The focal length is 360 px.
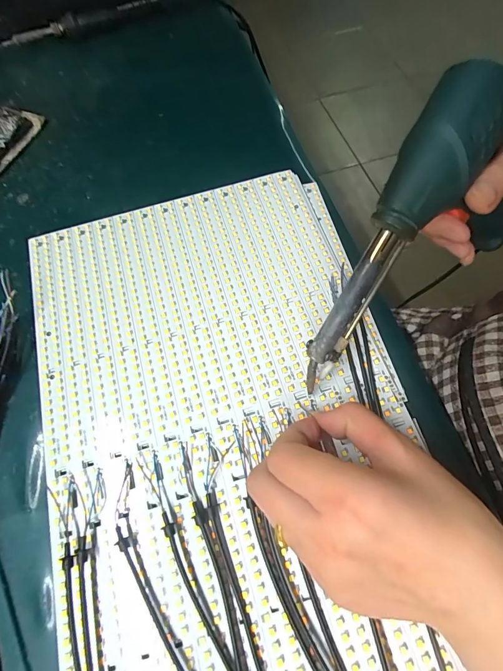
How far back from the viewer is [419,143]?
0.626ft

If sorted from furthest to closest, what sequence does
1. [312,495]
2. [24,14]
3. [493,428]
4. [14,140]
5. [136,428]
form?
[24,14] > [14,140] > [493,428] > [136,428] > [312,495]

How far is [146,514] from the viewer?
21.6cm

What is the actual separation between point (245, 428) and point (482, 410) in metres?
0.181

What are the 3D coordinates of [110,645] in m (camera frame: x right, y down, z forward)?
(-0.076, 0.167, 0.192)

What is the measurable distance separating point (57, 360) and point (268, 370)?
0.500 ft

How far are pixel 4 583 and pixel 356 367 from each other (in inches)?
10.10

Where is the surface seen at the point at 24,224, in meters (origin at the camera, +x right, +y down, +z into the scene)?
(-0.202, -0.098, 0.317)

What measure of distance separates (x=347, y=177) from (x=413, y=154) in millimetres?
1199

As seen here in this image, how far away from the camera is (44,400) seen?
0.247 meters

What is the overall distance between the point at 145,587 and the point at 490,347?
0.301 metres

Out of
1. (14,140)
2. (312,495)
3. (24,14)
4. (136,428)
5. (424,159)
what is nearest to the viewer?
(312,495)

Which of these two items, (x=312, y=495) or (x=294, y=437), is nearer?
(x=312, y=495)

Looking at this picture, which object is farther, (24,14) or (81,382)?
(24,14)

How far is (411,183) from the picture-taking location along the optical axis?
0.189 meters

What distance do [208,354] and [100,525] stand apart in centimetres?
12.4

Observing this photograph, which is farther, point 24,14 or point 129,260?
point 24,14

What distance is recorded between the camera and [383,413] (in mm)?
235

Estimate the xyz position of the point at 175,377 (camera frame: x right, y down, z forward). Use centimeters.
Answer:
(-5.3, 2.9, 25.0)

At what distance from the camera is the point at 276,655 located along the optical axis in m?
0.187

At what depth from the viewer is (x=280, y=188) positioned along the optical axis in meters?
0.312

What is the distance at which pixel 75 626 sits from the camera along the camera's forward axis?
0.645ft

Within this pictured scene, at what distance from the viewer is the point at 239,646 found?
0.190m
